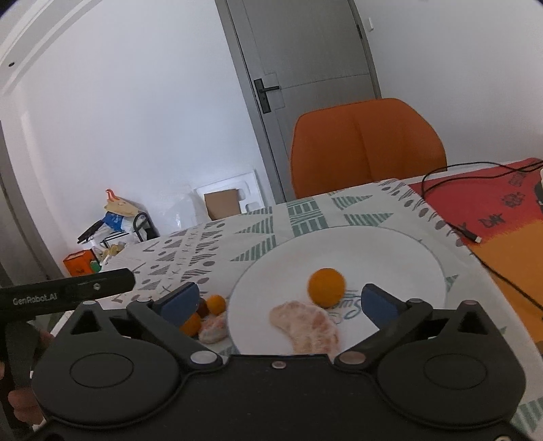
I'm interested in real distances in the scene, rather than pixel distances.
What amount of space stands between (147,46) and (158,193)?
3.668 feet

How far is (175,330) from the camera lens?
6.8 centimetres

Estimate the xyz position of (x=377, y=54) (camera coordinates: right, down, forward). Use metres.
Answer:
(0.609, -1.057, 1.228)

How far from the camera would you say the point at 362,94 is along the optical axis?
1.441m

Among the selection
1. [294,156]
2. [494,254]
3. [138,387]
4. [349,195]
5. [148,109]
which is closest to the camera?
[138,387]

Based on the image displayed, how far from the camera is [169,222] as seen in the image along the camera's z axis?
1.715 meters

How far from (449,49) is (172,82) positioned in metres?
1.597

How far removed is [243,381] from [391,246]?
0.246 metres

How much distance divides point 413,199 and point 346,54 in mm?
1445

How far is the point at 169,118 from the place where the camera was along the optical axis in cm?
151.2

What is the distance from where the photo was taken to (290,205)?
1.636 feet

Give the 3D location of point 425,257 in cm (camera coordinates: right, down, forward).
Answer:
(14.2, 3.2, 21.7)

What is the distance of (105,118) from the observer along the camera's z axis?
147.2 cm

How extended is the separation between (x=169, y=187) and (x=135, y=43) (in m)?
1.145

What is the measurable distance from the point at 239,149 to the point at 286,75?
0.583 meters

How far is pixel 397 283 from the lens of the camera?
229 mm

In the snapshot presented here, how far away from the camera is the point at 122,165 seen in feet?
5.383

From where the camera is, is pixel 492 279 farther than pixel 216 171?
No

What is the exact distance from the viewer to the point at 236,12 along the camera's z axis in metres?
1.193

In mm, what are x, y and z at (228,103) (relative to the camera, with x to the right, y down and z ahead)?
(-325, -777, 1483)

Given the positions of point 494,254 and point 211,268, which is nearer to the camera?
point 494,254

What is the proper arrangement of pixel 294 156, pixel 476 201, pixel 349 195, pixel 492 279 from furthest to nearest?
pixel 294 156
pixel 349 195
pixel 476 201
pixel 492 279

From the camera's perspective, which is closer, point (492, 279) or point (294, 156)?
point (492, 279)
